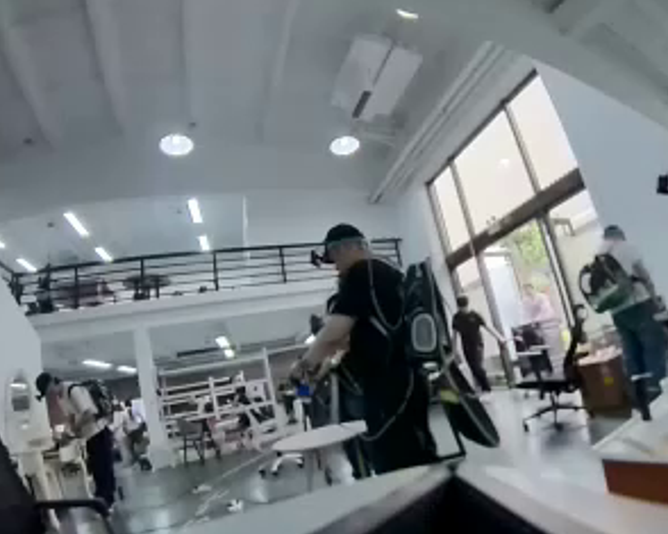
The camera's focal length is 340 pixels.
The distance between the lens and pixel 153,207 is 7.16 meters.
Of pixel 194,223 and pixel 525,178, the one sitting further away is pixel 194,223.
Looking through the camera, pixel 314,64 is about 5.39 meters away.
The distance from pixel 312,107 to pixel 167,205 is 3.54 meters.
